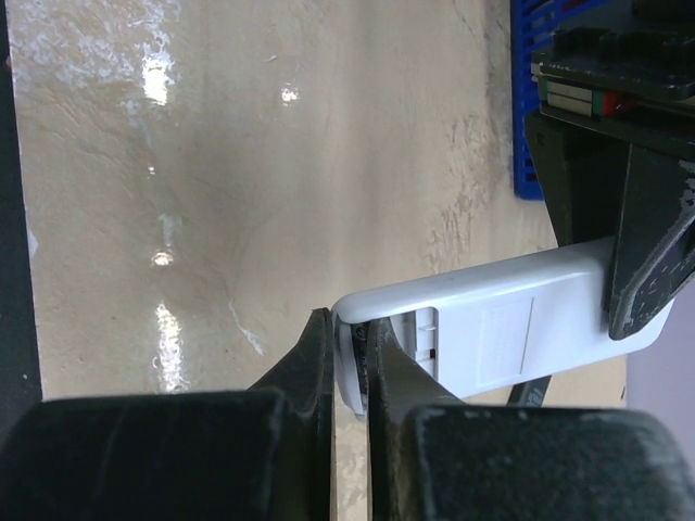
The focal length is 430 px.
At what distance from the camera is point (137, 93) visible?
24.3 centimetres

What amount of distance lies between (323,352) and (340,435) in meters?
0.26

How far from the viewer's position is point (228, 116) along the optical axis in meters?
0.27

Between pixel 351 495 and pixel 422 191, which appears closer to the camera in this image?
pixel 351 495

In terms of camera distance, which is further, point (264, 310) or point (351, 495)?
point (351, 495)

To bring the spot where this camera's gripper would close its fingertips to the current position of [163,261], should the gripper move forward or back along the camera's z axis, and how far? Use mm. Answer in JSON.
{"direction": "forward", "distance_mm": 104}

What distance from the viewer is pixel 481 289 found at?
0.14 m

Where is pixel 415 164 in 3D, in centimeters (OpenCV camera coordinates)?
(5.1, -8.9, 37.0)

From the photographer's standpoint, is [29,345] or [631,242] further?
[29,345]

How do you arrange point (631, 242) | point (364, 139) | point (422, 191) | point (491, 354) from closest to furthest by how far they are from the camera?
point (631, 242)
point (491, 354)
point (364, 139)
point (422, 191)

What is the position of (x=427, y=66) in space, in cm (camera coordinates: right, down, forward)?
(6.3, -17.7, 37.5)

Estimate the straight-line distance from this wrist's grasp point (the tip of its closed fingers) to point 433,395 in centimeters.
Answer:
7.4

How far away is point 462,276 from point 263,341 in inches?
7.34

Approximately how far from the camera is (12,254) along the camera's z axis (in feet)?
0.71

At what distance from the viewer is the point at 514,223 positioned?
457mm

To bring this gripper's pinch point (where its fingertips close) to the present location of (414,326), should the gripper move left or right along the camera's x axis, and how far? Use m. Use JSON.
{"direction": "right", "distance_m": 0.020}

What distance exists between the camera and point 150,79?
246 millimetres

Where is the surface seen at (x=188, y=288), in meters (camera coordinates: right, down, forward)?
(-0.103, 0.013, 0.263)

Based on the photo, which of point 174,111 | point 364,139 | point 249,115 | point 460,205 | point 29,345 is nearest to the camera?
point 29,345

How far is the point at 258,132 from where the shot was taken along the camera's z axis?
0.29 meters

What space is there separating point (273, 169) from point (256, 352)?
0.12 meters

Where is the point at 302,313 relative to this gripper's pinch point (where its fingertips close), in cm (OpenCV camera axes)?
(-3.7, 1.5, 16.0)

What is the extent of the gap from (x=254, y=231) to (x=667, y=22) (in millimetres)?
234

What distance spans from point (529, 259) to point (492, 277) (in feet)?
0.06

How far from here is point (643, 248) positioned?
124 millimetres

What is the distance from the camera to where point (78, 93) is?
0.741 ft

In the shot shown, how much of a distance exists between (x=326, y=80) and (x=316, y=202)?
91 mm
